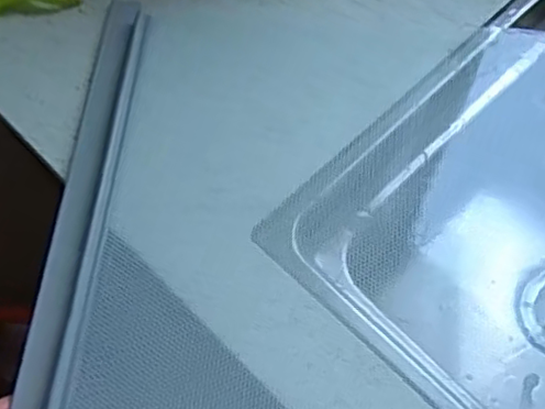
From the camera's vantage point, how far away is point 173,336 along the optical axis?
504 millimetres

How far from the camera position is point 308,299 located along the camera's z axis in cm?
52.0

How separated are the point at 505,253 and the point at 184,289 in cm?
42.2

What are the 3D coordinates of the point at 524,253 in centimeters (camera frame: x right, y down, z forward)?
(29.4, 5.7, 76.3)

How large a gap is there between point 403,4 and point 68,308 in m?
0.398

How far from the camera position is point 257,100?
1.957 feet

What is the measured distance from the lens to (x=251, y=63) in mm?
607

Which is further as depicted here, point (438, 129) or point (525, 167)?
point (525, 167)

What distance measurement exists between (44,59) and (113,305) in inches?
9.81

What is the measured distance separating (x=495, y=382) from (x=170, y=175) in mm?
425

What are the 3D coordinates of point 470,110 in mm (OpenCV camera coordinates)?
(191, -89, 639)

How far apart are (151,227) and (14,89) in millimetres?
193

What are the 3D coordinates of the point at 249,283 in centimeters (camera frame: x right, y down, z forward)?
(-1.6, 6.2, 52.4)

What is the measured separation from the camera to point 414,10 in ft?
2.051

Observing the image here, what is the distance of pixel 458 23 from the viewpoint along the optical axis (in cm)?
61.4

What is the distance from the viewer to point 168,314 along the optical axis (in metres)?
0.510

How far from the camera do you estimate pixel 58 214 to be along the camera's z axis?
55.0 centimetres

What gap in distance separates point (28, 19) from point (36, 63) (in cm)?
5.4

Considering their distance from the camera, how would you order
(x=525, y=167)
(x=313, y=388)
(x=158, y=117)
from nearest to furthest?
(x=313, y=388) → (x=158, y=117) → (x=525, y=167)

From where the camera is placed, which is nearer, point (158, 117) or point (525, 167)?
point (158, 117)

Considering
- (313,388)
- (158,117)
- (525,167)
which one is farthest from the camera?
(525,167)

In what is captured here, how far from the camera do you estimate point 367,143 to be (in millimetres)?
575
